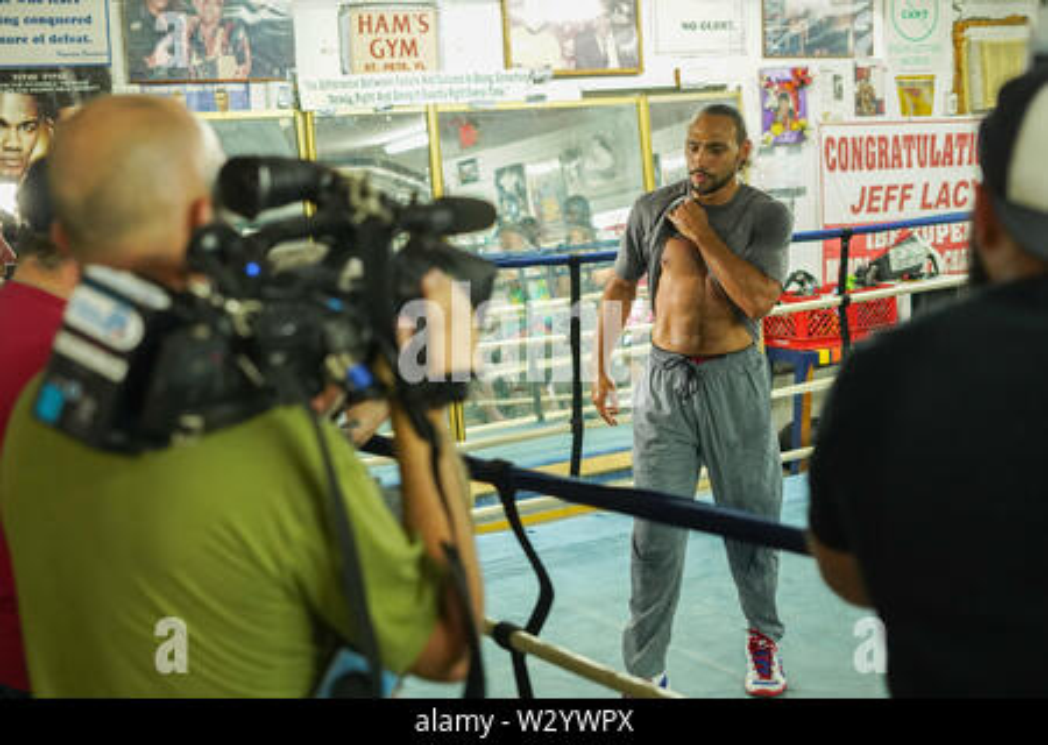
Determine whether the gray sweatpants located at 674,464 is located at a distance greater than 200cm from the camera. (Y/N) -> Y
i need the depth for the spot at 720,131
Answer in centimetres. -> 428.5cm from the camera.
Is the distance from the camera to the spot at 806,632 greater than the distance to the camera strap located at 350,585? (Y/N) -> Y
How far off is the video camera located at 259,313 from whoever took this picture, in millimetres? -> 1945mm or so.
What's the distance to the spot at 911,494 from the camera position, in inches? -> 74.3in.
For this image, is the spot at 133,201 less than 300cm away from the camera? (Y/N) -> Y
